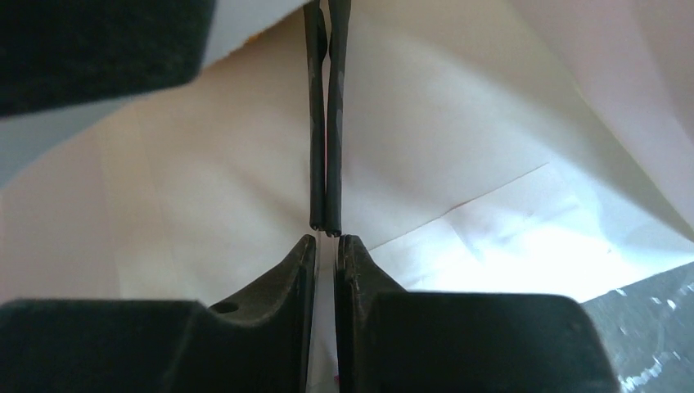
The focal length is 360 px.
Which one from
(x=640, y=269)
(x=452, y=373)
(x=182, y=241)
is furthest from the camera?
(x=182, y=241)

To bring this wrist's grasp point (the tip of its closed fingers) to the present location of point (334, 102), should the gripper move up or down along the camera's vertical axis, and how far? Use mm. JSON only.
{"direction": "up", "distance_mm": 62}

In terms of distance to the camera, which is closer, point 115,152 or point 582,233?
point 582,233

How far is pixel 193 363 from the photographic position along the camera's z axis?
0.033 meters

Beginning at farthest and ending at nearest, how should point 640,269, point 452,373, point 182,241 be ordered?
point 182,241 → point 640,269 → point 452,373

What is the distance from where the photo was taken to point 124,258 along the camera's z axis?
0.183 meters

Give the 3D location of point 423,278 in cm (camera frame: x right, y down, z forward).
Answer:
(3.3, 3.4, 15.4)

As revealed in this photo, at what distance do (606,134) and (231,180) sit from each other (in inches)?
6.90

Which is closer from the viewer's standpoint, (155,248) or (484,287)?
(484,287)

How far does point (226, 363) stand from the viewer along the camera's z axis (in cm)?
4.1

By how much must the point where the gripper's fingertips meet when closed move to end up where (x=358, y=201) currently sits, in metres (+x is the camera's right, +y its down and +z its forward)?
(0.013, -0.017, 0.015)

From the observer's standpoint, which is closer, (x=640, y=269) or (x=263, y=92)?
(x=640, y=269)

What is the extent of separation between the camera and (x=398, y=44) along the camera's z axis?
172 mm

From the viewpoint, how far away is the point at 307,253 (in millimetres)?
116

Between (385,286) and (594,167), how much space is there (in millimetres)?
122

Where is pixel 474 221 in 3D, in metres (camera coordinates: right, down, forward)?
(0.056, 0.009, 0.156)

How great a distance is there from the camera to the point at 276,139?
178 millimetres

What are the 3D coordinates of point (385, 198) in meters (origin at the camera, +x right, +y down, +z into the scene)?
(0.018, -0.001, 0.163)

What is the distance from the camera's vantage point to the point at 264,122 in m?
0.180

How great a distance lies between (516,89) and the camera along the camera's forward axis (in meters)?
0.163

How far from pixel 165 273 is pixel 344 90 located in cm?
12.7

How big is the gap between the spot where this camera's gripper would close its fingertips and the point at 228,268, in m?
0.057

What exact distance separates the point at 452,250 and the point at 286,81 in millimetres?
115

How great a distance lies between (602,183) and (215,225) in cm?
17.8

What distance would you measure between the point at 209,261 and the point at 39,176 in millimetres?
123

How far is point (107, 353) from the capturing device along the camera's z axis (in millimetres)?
31

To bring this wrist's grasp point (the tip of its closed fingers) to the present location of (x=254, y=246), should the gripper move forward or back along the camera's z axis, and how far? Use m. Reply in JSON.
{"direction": "forward", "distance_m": 0.022}
